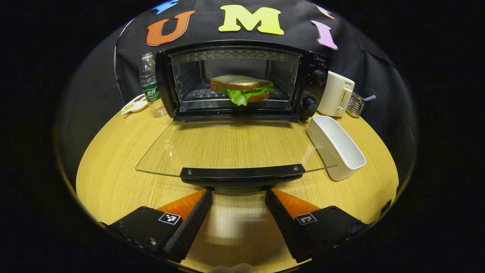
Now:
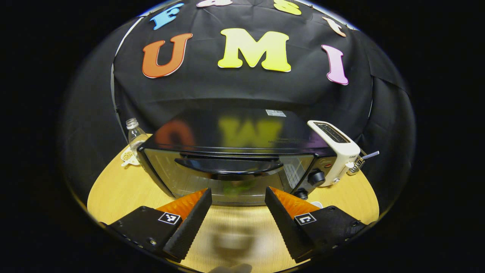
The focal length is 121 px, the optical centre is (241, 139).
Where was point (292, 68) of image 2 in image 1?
[285, 32]
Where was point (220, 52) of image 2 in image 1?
[220, 21]
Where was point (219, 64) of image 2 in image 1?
[220, 29]
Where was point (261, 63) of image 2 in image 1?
[257, 28]
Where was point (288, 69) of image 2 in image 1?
[282, 33]
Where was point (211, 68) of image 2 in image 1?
[213, 32]
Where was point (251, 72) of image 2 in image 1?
[249, 34]
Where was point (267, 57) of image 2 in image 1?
[262, 24]
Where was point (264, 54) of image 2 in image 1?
[259, 22]
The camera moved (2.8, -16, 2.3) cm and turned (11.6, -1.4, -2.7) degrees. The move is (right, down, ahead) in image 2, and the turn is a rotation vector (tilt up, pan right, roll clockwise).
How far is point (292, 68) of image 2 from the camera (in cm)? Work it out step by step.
Same point in image 1: (285, 32)
Lens distortion: too large to triangulate
Depth by eye: about 41.9 cm
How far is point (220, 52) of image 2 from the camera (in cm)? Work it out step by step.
Same point in image 1: (220, 21)
Lens distortion: too large to triangulate
Depth by eye: about 38.5 cm
